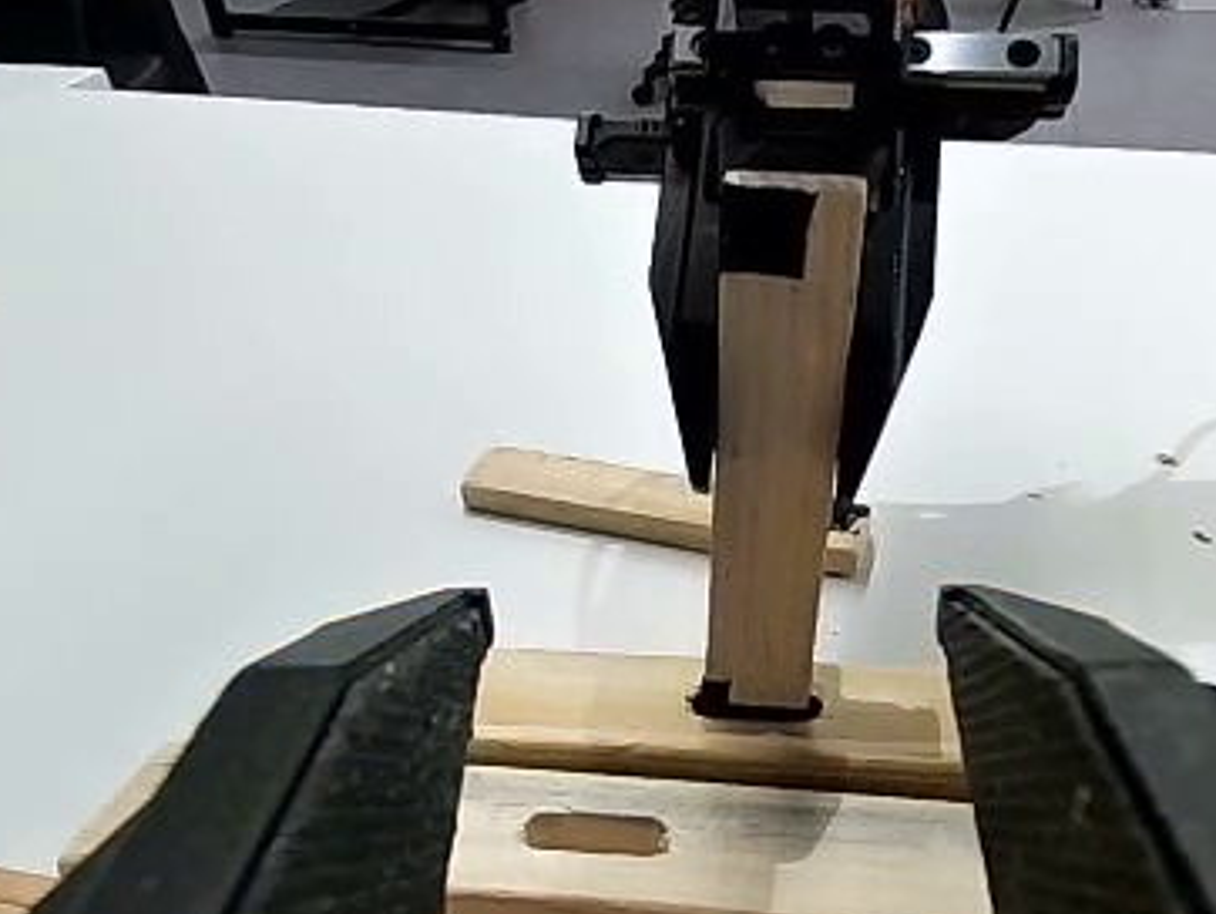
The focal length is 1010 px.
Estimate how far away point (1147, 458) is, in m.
0.362
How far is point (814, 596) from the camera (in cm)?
21.7
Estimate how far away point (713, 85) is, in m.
0.192
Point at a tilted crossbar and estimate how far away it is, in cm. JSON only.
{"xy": [784, 465], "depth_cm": 20.0}
